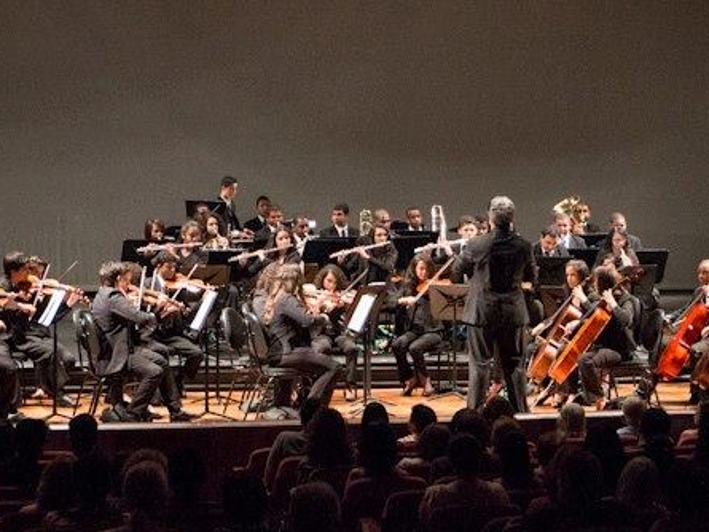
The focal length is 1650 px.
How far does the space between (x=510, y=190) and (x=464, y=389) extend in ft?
17.1

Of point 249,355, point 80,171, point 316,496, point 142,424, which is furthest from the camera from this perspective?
point 80,171

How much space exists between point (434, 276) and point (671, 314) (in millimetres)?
3113

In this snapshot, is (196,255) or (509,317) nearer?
(509,317)

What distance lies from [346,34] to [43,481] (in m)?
12.3

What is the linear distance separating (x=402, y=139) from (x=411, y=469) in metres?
11.4

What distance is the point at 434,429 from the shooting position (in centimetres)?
714

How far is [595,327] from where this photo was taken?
1160 cm

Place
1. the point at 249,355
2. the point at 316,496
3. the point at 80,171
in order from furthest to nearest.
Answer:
the point at 80,171 > the point at 249,355 > the point at 316,496

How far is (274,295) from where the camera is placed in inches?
458

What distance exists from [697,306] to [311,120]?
710 cm

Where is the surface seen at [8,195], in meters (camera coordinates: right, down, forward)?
(-3.70, -0.76, 17.78)

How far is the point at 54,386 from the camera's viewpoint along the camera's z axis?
12064 mm

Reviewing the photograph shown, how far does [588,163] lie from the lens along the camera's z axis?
18.2 m

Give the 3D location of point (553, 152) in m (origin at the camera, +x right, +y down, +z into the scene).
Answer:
(2.21, -1.26, 18.18)

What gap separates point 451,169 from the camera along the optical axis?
18181 millimetres

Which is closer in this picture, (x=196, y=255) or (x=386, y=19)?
(x=196, y=255)

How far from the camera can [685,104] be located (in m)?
18.1

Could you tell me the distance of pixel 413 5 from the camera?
59.0 ft

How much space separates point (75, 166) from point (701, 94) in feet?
22.6

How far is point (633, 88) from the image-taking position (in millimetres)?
18094

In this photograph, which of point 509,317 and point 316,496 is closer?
point 316,496

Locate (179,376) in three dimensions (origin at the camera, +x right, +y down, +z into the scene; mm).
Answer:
(-1285, 813, 12169)
